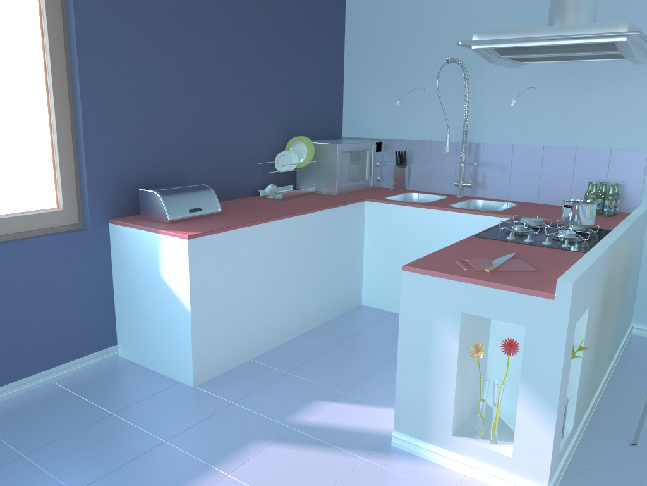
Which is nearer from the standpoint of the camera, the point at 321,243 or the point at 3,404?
the point at 3,404

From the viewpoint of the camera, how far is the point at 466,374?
7.05 feet

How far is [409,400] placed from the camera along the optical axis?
2.19 metres

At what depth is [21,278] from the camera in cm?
256

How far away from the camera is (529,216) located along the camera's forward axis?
319 centimetres

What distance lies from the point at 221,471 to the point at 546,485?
3.79ft

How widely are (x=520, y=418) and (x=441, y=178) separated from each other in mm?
2370

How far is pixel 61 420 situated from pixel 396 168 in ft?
9.04

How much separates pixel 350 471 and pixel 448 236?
1758 mm

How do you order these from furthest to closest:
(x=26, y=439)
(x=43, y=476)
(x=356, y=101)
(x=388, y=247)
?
(x=356, y=101) → (x=388, y=247) → (x=26, y=439) → (x=43, y=476)

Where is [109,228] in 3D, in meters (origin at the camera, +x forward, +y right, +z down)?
(2.89, -1.10, -0.08)

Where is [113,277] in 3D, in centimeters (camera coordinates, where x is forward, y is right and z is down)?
(294, -110, 18)

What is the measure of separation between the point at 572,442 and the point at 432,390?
61 cm

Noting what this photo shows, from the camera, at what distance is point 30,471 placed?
206 cm

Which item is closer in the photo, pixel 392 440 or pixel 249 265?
pixel 392 440

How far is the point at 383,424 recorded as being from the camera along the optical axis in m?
2.42

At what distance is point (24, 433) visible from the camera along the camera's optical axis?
2300mm

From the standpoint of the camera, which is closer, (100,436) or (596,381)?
(100,436)

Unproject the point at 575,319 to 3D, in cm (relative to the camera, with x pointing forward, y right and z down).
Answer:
(188, 85, 26)

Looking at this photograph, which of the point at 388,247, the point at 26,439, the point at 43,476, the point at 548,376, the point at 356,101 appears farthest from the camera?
the point at 356,101

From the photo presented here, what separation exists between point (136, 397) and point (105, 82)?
152 cm

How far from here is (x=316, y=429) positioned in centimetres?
237

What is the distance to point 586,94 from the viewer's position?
11.2 feet
